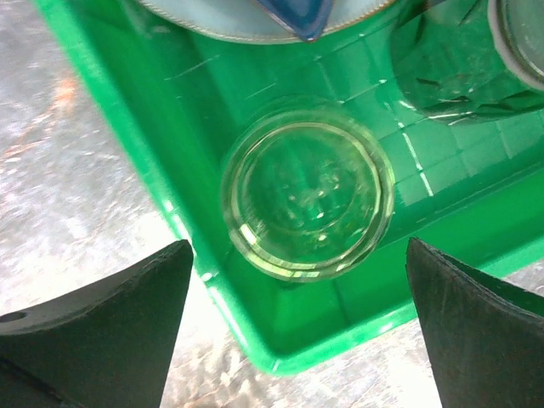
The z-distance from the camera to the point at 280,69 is 0.206 meters.
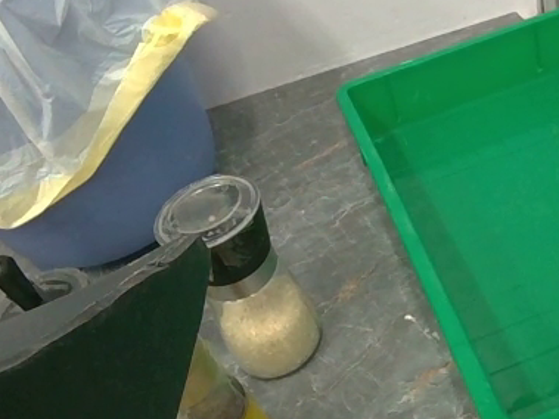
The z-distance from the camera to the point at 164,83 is 0.521 meters.
